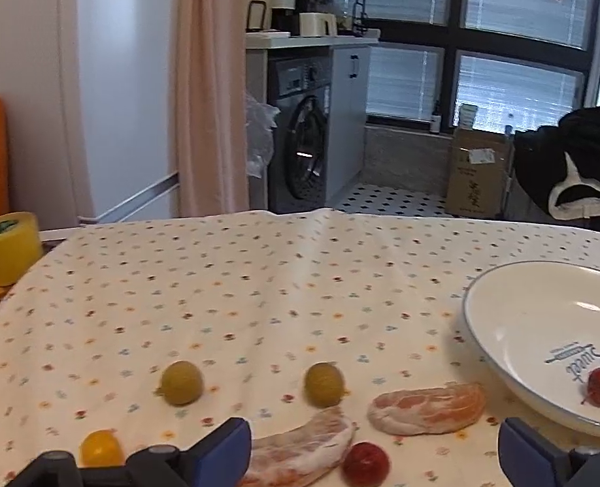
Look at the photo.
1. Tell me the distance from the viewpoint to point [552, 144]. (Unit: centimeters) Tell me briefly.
From the lens, point [552, 144] is about 112.9 cm away.
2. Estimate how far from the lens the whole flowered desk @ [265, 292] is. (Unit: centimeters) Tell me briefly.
Relative to the camera, the whole flowered desk @ [265, 292] sits at a depth of 40.0 cm.
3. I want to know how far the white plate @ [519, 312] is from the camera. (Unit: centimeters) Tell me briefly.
The camera is separated from the white plate @ [519, 312] by 35.2 cm.
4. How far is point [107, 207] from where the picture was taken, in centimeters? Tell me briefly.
Looking through the camera, point [107, 207] is about 99.5 cm away.
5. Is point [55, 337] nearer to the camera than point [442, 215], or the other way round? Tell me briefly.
Looking at point [442, 215] and point [55, 337], the camera sits closer to point [55, 337].
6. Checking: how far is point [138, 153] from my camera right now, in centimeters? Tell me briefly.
Point [138, 153] is at a depth of 107.0 cm.
